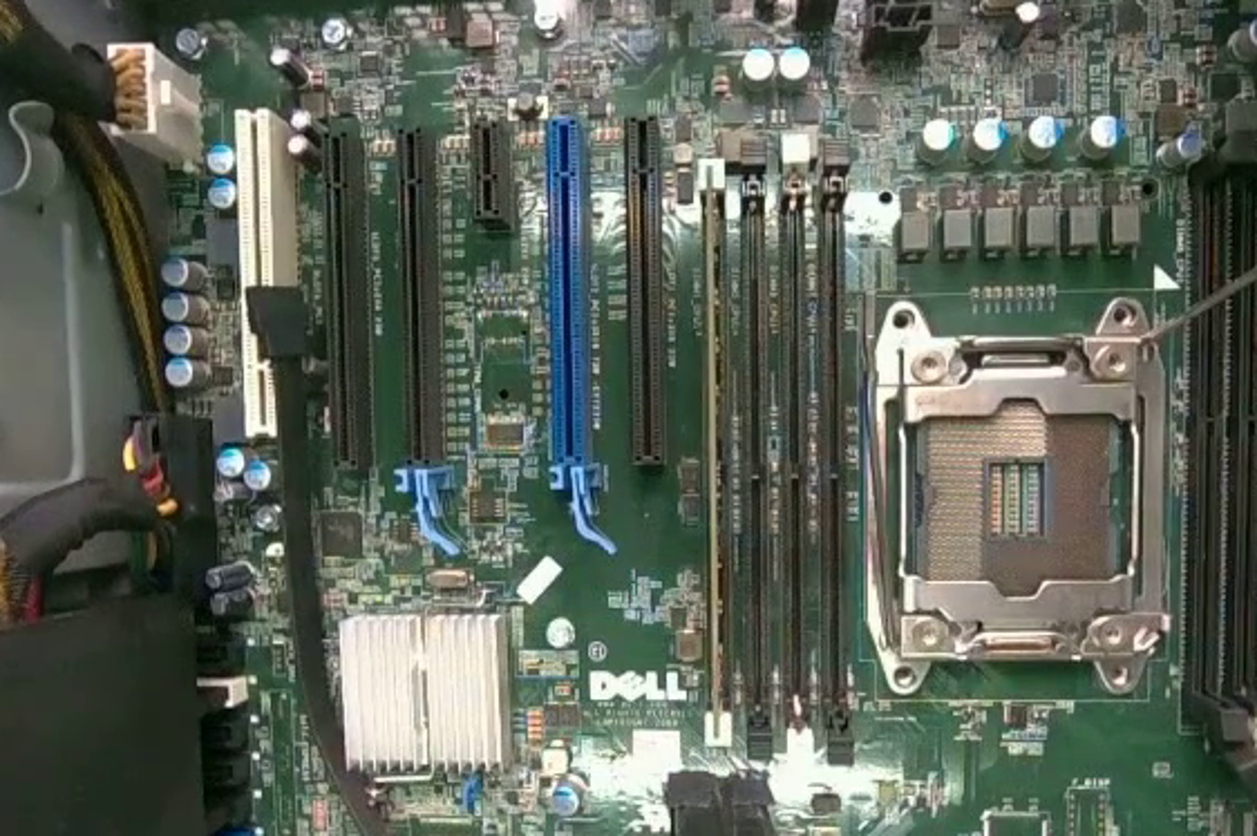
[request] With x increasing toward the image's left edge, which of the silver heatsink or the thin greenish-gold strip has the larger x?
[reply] the silver heatsink
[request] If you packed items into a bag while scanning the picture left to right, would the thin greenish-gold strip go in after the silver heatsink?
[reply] yes
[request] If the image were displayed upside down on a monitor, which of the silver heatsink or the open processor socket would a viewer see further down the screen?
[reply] the open processor socket
